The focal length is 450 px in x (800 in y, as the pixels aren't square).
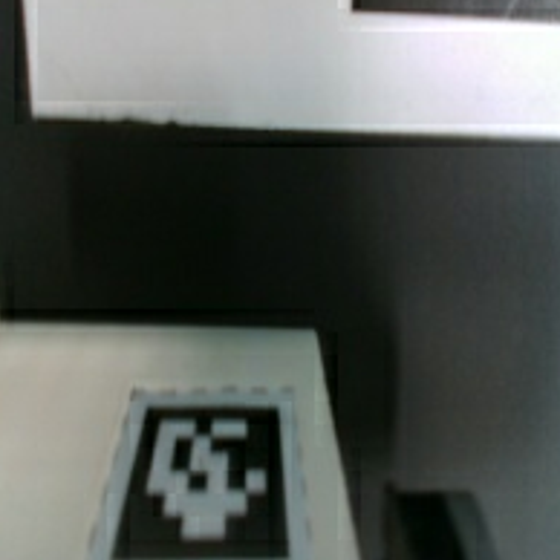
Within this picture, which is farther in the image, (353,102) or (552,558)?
(552,558)

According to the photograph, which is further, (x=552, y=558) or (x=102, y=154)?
(x=552, y=558)

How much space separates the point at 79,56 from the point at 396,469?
7.7 centimetres

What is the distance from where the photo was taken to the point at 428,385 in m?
0.096

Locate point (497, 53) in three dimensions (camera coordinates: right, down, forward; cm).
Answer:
(3.9, -2.3, 8.3)

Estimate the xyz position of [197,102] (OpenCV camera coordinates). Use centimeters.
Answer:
(-1.5, -1.8, 8.2)

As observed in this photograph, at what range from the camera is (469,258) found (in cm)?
9.2

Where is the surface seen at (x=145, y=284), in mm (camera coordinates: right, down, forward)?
(-26, 0, 88)

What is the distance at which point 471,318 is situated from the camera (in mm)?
95

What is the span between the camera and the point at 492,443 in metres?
0.099

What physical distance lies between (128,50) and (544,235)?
0.269 ft

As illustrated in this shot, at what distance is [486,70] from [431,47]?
11mm

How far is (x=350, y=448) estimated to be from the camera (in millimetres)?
97

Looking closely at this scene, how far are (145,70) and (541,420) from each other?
0.296 ft

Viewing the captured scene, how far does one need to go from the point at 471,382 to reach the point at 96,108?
0.263 ft

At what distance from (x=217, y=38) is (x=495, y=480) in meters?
0.078

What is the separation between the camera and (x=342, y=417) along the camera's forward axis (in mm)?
96

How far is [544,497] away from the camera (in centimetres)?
10.2

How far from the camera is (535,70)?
0.085 metres

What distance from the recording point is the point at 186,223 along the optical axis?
87 mm
